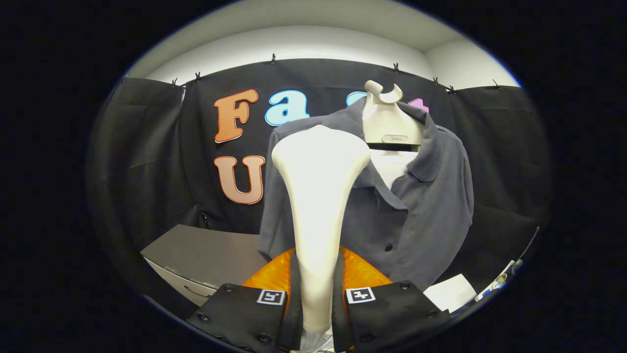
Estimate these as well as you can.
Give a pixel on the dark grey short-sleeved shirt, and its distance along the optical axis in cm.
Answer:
(421, 211), 21 cm
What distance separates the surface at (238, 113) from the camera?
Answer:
70 cm
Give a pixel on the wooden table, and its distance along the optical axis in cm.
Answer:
This image doesn't seem to have a wooden table in it.
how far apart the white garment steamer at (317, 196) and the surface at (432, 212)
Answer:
23 cm
